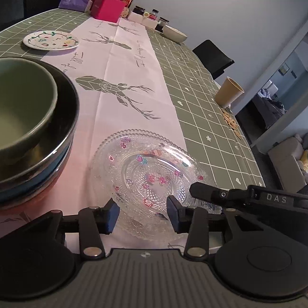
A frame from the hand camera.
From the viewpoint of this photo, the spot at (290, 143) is 200.0 cm away.
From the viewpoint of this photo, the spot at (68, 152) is 11.0 cm away.
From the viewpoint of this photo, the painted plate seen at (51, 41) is 31.1 cm away.
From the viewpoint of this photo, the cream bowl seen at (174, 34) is 79.4 cm away.
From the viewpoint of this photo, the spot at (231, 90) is 48.3 cm away.
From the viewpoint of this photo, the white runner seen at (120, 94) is 30.0 cm away.
